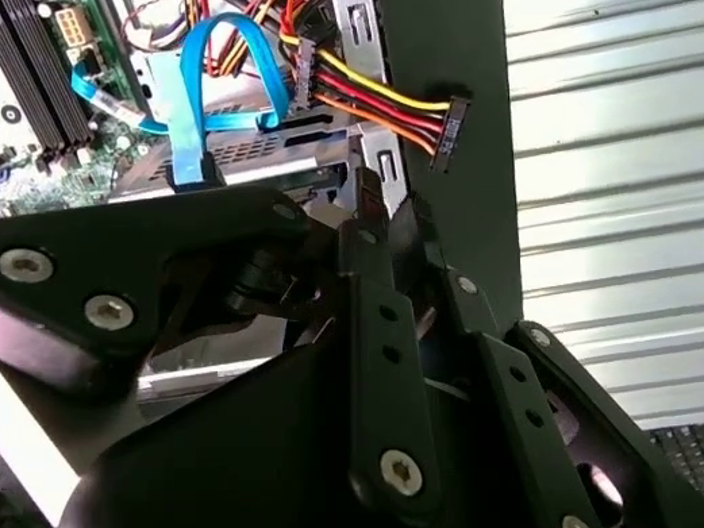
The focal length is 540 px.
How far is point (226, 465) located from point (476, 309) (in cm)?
7.0

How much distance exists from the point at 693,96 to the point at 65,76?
0.394m

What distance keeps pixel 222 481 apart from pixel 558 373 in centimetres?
7.5

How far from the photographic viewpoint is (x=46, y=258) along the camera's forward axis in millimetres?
75

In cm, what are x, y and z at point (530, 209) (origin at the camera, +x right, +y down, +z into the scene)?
(13.0, -3.9, 39.1)

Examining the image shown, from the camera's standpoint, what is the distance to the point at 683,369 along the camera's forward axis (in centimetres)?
46.7

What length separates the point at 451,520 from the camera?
0.237ft

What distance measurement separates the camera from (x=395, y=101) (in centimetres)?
16.3

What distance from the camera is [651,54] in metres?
0.331

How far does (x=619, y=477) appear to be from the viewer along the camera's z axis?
0.097 metres

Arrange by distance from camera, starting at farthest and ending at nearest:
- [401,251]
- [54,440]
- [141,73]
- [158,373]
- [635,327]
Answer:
[635,327] → [141,73] → [158,373] → [401,251] → [54,440]

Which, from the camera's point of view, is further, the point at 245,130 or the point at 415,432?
the point at 245,130

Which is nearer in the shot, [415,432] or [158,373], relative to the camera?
[415,432]

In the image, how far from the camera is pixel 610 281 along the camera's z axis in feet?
1.393

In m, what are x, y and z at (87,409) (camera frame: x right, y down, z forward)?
(-0.035, 0.019, 0.071)

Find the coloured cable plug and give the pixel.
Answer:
[451,128]

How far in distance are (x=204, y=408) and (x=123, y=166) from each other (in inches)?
12.37

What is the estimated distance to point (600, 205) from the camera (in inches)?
15.28
